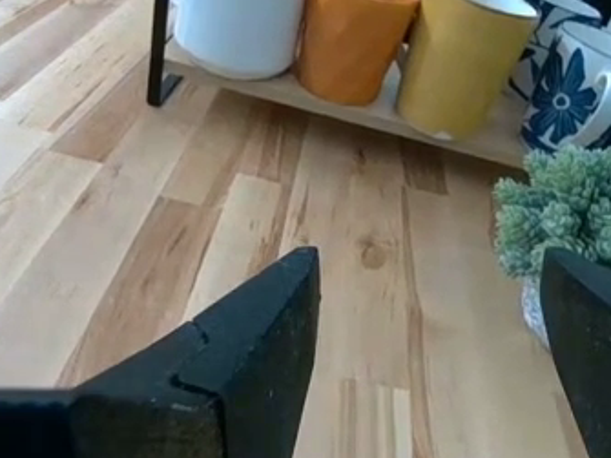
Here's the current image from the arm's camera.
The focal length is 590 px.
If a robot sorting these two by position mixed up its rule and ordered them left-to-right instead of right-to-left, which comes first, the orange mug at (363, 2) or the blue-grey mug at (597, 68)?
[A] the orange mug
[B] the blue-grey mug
[A]
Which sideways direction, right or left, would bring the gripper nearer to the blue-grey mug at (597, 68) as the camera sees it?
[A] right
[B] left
[A]
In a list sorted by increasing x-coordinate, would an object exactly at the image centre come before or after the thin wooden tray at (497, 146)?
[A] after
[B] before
[B]
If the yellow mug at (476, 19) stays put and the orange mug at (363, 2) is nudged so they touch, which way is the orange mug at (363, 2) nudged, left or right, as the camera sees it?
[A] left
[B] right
[B]
